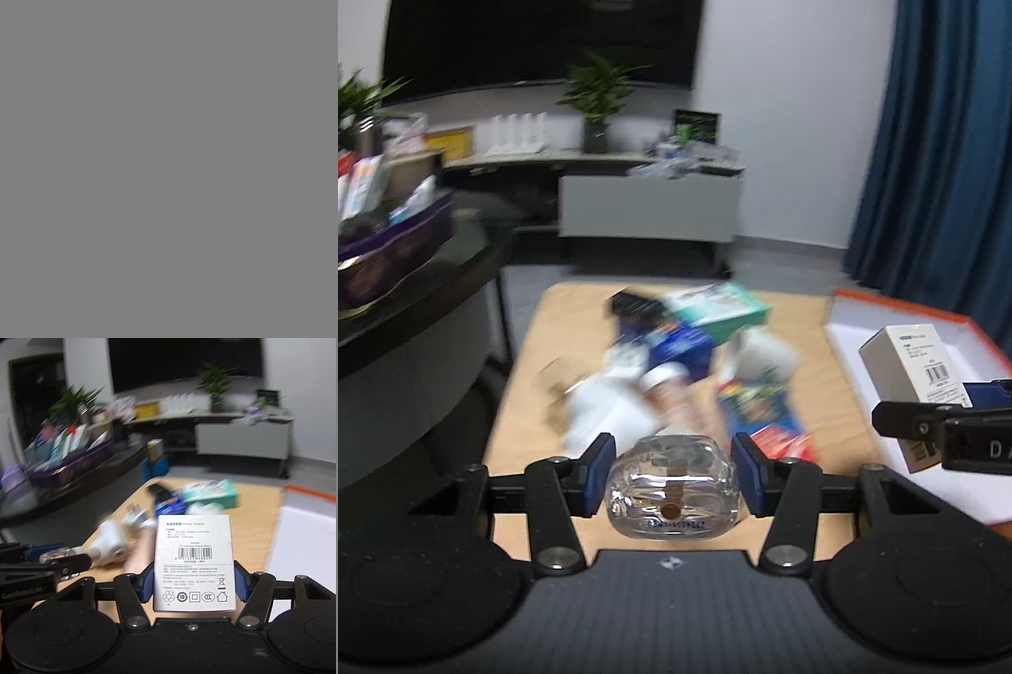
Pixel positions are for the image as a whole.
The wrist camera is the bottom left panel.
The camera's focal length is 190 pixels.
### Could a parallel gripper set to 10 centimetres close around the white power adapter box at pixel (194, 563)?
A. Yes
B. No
A

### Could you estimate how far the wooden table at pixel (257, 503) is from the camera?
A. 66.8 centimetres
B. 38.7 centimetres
B

